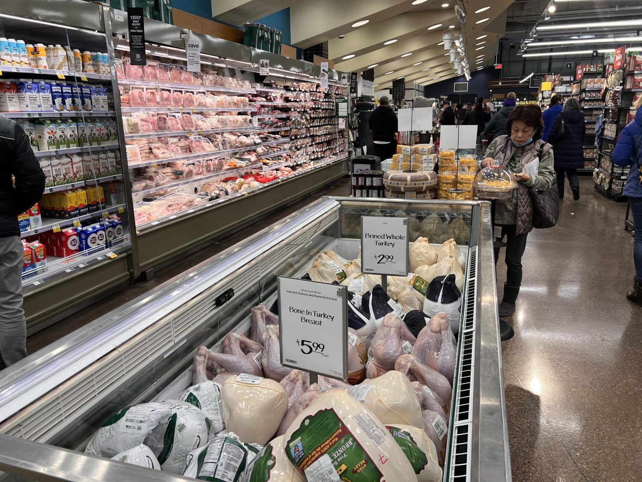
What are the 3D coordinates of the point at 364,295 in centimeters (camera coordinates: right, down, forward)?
(19, 24, 202)

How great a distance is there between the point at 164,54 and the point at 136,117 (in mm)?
826

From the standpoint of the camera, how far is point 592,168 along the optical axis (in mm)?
11953

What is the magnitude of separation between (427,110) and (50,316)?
375 centimetres

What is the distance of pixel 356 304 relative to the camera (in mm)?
1963

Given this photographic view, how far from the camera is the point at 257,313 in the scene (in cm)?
182

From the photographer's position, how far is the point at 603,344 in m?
3.47

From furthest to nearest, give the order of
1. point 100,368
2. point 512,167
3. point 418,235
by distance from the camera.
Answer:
point 512,167
point 418,235
point 100,368

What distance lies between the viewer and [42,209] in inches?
161

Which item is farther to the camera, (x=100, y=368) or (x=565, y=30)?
(x=565, y=30)

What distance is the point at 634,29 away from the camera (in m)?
22.2

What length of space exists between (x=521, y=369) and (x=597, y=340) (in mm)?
830

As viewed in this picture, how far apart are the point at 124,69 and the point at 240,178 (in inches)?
102

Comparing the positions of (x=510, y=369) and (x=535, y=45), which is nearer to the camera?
(x=510, y=369)

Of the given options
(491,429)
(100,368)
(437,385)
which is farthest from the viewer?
(437,385)

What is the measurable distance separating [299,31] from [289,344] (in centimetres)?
982

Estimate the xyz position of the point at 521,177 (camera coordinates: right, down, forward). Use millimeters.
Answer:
(1416, -450, 3295)

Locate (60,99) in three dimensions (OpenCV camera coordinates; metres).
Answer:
(-2.14, -1.16, 3.82)

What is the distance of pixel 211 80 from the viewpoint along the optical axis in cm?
628

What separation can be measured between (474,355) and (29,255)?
3677mm

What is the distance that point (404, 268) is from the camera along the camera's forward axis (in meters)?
2.07

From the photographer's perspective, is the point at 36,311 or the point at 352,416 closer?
the point at 352,416

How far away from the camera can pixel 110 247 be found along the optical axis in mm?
4422
